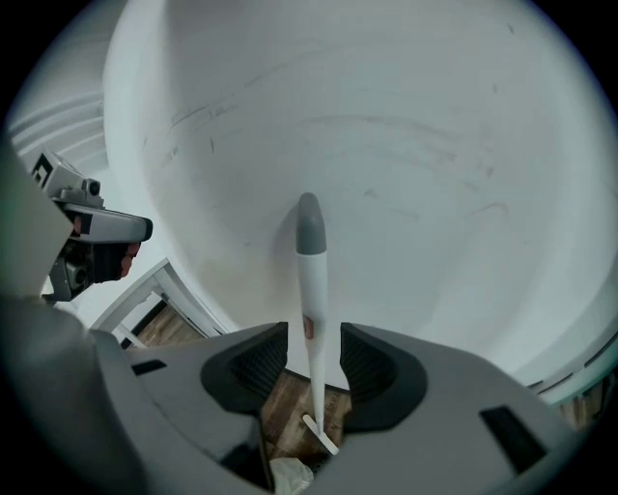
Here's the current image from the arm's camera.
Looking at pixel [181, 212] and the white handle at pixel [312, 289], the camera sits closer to the white handle at pixel [312, 289].
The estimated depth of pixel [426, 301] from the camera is 11.5 cm.
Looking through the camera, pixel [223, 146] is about 10.8 cm away.
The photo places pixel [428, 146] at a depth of 6.0 cm.
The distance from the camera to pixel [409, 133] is 6.0 cm.
